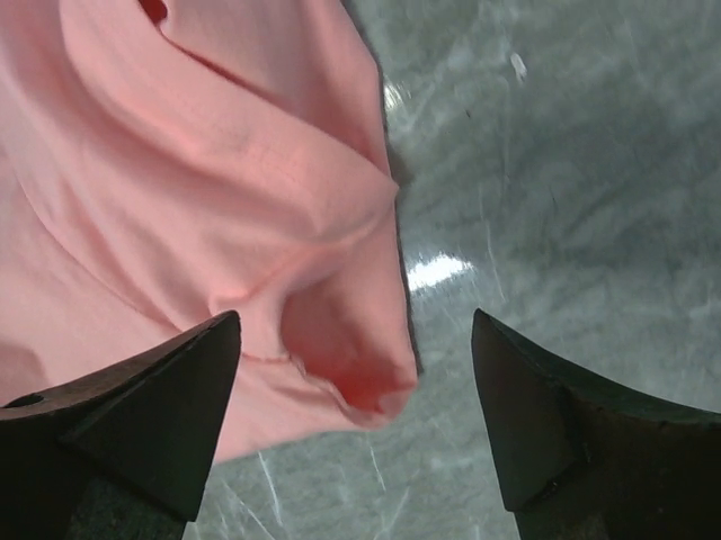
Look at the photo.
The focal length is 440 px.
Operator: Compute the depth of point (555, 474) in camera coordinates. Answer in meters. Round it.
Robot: Maybe 0.08 meters.
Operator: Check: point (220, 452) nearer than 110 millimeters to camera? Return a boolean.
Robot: false
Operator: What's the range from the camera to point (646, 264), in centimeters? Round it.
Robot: That's 16 centimeters.
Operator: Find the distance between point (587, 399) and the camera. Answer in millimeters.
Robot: That's 75 millimeters.
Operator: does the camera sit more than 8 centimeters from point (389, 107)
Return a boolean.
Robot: true
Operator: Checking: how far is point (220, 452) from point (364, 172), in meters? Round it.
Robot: It comes to 0.16 meters.
